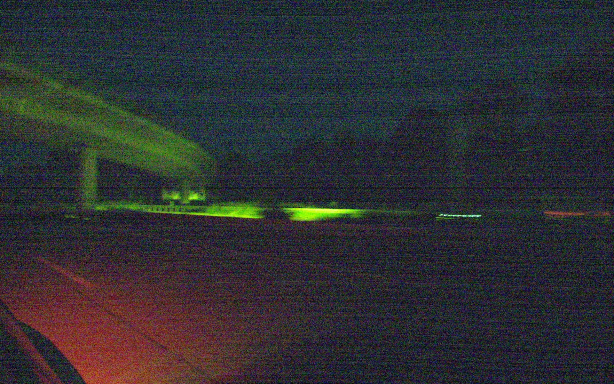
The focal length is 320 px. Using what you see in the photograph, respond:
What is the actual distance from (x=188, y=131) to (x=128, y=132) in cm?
682

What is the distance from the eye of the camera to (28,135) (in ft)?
66.3

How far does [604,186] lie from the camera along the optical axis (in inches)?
1064

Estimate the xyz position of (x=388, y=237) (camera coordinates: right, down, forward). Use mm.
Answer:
(1833, 959, 6810)

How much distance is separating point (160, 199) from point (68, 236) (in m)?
55.6

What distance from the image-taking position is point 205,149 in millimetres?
35947

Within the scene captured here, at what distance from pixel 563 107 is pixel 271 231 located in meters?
56.7

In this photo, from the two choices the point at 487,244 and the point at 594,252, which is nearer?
the point at 594,252

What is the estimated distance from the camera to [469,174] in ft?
146

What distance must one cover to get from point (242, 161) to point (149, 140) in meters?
45.8

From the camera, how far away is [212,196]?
69.6 metres

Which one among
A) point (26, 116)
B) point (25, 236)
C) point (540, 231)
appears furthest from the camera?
point (26, 116)

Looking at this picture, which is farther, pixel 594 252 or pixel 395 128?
pixel 395 128

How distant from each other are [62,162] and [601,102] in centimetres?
8537

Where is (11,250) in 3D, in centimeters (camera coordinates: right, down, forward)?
(-822, 164, 900)

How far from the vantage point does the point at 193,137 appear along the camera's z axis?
3135 cm

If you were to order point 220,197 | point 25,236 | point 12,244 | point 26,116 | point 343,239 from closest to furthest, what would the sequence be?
point 343,239, point 12,244, point 25,236, point 26,116, point 220,197

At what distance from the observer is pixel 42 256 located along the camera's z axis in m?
8.11

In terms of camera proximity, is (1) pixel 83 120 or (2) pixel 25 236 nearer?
(2) pixel 25 236

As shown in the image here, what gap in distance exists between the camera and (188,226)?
12672mm

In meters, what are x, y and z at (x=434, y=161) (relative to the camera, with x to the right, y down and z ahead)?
(23.65, -5.10, 57.18)

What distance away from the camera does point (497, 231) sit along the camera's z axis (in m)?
5.83

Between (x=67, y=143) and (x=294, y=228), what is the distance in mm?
22320
